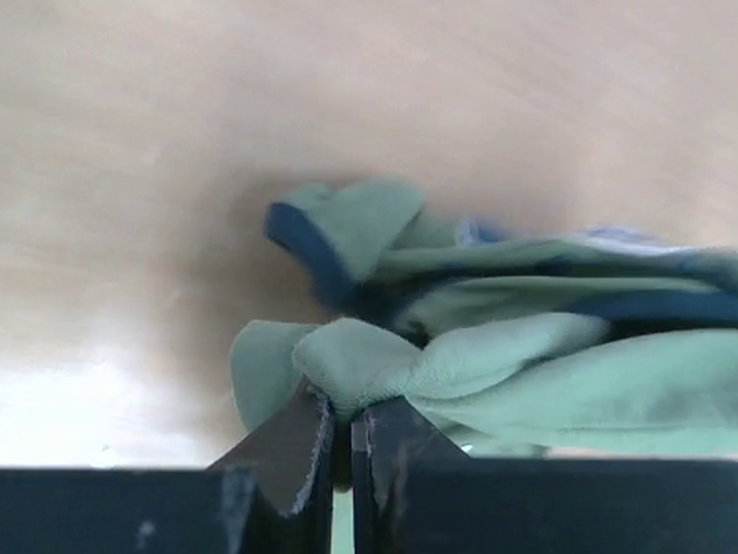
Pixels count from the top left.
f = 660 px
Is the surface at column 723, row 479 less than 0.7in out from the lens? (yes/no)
No.
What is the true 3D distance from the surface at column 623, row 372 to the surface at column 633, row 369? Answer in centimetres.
About 0.3cm.
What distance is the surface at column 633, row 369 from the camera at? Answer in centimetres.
The camera is 21.2cm from the surface at column 633, row 369.
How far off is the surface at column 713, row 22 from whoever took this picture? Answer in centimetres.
Roughly 56.9cm.
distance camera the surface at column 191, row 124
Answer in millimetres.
Maybe 331mm.
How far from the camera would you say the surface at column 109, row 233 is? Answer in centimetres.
The surface at column 109, row 233 sits about 31.2cm away.
